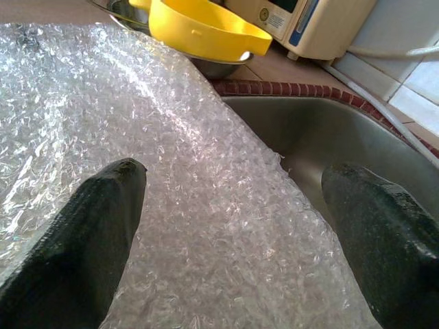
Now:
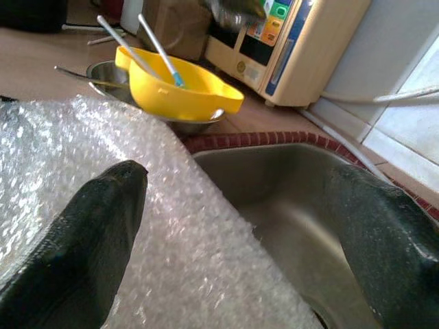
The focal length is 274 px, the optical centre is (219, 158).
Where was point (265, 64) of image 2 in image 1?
[291, 11]
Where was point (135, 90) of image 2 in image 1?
[156, 26]
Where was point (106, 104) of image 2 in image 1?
[127, 34]
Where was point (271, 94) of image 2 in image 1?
[295, 44]
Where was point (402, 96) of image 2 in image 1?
out of view
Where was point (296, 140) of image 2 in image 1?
[319, 94]
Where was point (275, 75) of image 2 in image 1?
[301, 23]
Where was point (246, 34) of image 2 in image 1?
out of view
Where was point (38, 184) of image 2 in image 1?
[61, 102]
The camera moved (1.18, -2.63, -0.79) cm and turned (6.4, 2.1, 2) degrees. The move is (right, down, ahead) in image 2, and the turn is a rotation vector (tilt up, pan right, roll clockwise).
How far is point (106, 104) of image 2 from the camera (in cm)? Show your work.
Match in image 1: (127, 34)
Lens distortion: small
Corrected for the turn = (127, 34) rotated by (-6.4, -2.1, -2) degrees = (116, 71)
Disparity in y = 71 - 104 = -33 px
Pixels from centre = 71 - 158 = -87 px
Depth = (focal length * move down - pixels from centre * move ahead) / disparity = (274 * (-2.63) - (-87) * (-0.79)) / (-33) = (-720.62 - 68.73) / (-33) = -789.35 / (-33) = 23.9 cm
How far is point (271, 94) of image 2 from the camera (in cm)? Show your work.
Match in image 1: (295, 44)
Lens distortion: small
Corrected for the turn = (295, 44) rotated by (-6.4, -2.1, -2) degrees = (278, 77)
Disparity in y = 77 - 94 = -17 px
Pixels from centre = 77 - 158 = -81 px
Depth = (focal length * move down - pixels from centre * move ahead) / disparity = (274 * (-2.63) - (-81) * (-0.79)) / (-17) = (-720.62 - 63.99) / (-17) = -784.61 / (-17) = 46.2 cm
